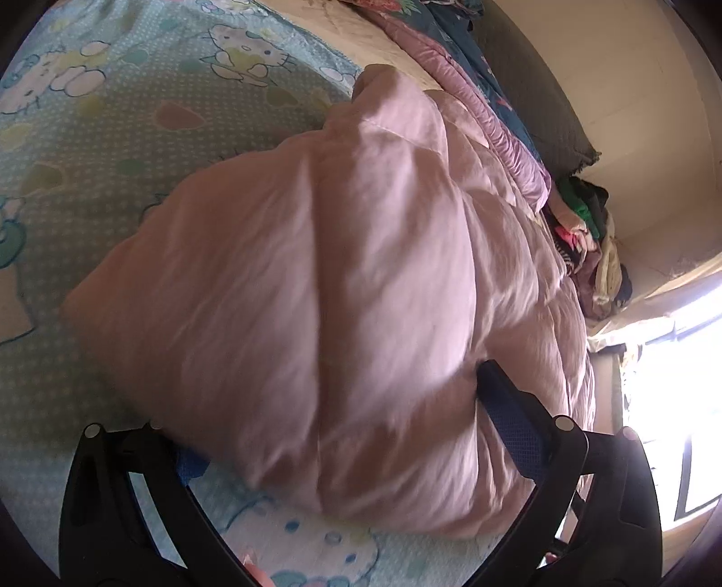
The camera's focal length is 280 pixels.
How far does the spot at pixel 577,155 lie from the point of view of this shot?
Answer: Approximately 126.8 centimetres
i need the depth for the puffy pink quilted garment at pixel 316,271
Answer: Approximately 4.9 centimetres
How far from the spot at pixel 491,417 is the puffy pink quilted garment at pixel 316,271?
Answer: Approximately 8.3 centimetres
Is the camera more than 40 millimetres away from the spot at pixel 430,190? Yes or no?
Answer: Yes
